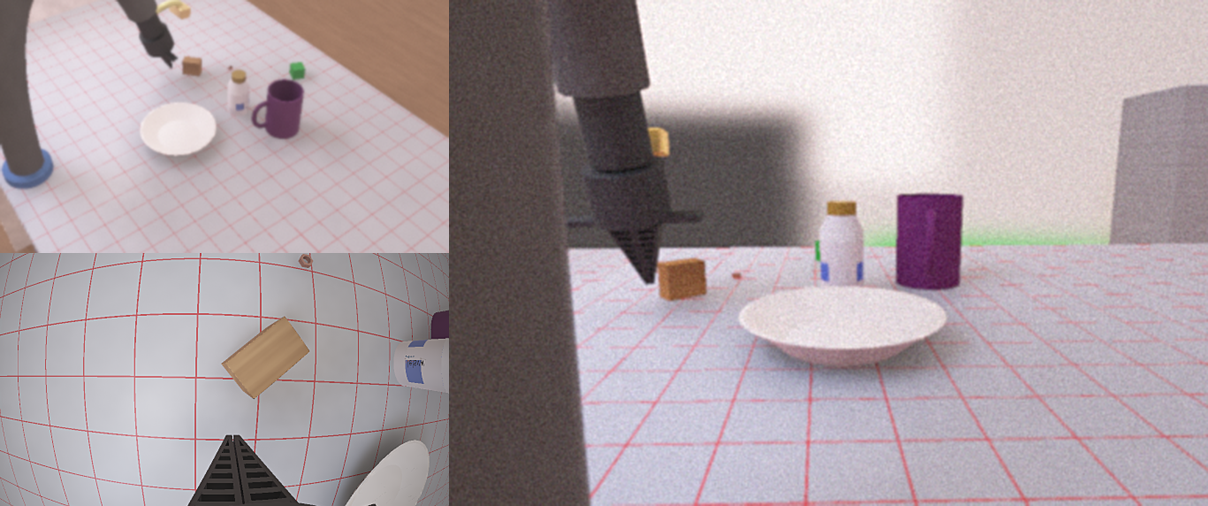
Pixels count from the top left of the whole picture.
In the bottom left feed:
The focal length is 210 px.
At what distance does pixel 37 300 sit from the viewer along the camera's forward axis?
0.119 metres

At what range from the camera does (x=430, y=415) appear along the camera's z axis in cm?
15.9

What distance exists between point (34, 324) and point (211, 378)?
16.3cm

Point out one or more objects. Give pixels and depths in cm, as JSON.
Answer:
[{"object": "block", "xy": [266, 357], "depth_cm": 10.2}, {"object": "nut", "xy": [307, 259], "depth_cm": 13.3}, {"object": "bottle", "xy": [432, 366], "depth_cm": 10.2}, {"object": "plate", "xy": [390, 492], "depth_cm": 15.6}]

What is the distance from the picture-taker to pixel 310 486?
0.149 m

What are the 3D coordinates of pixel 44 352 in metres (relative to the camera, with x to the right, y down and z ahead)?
(-0.147, -0.024, 0.123)

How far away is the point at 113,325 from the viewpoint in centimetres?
12.8

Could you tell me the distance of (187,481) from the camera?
0.459 ft

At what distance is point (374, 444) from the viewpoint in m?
0.152

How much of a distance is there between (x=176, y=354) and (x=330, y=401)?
11.8 cm

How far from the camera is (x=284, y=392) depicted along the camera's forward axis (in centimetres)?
14.1

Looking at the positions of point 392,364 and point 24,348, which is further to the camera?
point 392,364

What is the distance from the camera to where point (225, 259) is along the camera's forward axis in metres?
0.131

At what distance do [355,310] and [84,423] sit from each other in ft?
0.770

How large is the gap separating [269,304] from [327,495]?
169 mm

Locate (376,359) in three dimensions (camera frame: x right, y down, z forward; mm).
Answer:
(132, -18, 146)
